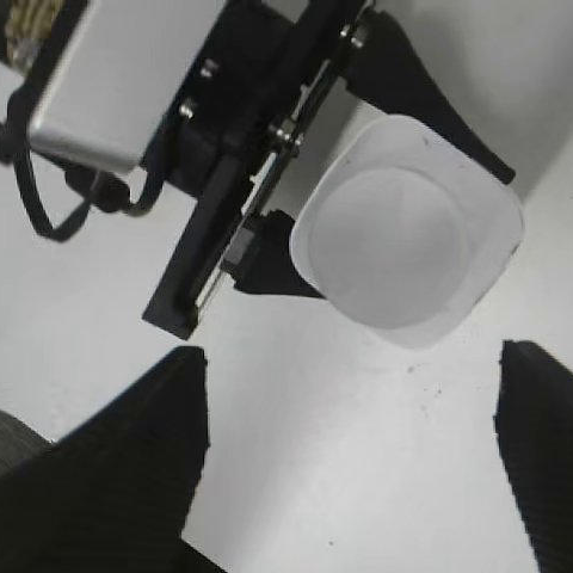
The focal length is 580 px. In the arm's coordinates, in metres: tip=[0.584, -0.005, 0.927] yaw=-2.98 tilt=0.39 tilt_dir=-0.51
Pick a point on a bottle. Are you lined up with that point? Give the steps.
Bottle: pixel (493, 246)
Going straight down, the gripper lands at: (388, 341)
Error right in the picture ≈ 0.024 m
Error up in the picture ≈ 0.021 m
Picture right, in the arm's axes = (cos(yaw), sin(yaw)) = (cos(-2.98), sin(-2.98)) = (-0.987, -0.161)
Picture up, in the arm's axes = (-sin(yaw), cos(yaw)) = (0.161, -0.987)
Move = error right * picture right + error up * picture up = 0.024 * (-0.987, -0.161) + 0.021 * (0.161, -0.987) = (-0.020, -0.025) m
Target = tip + move = (0.584, -0.005) + (-0.020, -0.025) = (0.564, -0.030) m
Distance to move = sqrt((-0.020)^2 + (-0.025)^2) = 0.032 m
Lined up (within 0.02 m)? 0.032 >= 0.02, so no
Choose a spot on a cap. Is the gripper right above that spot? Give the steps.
Cap: pixel (393, 233)
Going straight down, the gripper lands at: (388, 341)
Error right in the picture ≈ 0.002 m
Error up in the picture ≈ 0.028 m
Picture right, in the arm's axes = (cos(yaw), sin(yaw)) = (cos(-2.98), sin(-2.98)) = (-0.987, -0.161)
Picture up, in the arm's axes = (-sin(yaw), cos(yaw)) = (0.161, -0.987)
Move = error right * picture right + error up * picture up = 0.002 * (-0.987, -0.161) + 0.028 * (0.161, -0.987) = (0.003, -0.028) m
Target = tip + move = (0.584, -0.005) + (0.003, -0.028) = (0.587, -0.033) m
Distance to move = sqrt(0.003^2 + (-0.028)^2) = 0.028 m
Lined up (within 0.02 m)? 0.028 >= 0.02, so no
